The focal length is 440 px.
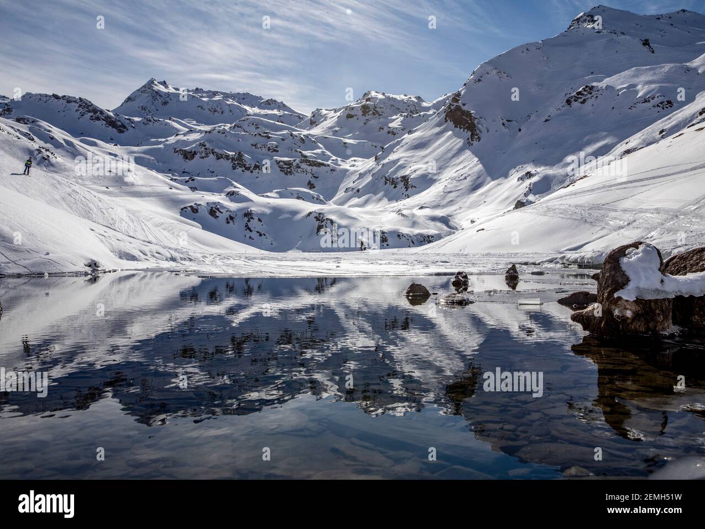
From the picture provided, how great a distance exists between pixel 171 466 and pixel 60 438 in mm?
2645

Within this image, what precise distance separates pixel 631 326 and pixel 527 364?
6.29m

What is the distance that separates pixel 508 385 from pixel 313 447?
5598 mm

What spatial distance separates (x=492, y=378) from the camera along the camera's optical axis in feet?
37.5

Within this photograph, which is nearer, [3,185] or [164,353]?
[164,353]

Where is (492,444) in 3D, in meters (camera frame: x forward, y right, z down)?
(7.60, 2.42, 3.12)

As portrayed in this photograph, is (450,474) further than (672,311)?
No

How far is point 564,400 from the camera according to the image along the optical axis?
9.66 meters

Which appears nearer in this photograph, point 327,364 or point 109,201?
point 327,364

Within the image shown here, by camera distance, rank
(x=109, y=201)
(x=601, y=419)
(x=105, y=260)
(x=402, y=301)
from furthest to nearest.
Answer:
1. (x=109, y=201)
2. (x=105, y=260)
3. (x=402, y=301)
4. (x=601, y=419)

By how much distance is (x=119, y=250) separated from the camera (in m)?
57.4

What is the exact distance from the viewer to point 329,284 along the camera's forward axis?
3864 cm

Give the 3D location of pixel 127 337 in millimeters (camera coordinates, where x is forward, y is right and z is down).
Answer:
(16607, -8557, 2768)

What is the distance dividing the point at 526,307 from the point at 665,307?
775 centimetres

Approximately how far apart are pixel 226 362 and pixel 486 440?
8185mm

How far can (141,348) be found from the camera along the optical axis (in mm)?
14872

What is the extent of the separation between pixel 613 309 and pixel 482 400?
31.2 ft

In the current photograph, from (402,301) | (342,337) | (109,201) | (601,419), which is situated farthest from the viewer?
(109,201)

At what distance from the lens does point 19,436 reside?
7906 mm

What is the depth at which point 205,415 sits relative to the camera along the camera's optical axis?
29.5 ft

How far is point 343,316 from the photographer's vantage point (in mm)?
21560

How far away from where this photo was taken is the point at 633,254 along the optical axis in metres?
16.2

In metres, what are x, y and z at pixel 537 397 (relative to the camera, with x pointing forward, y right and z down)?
(10.01, 4.22, 3.02)
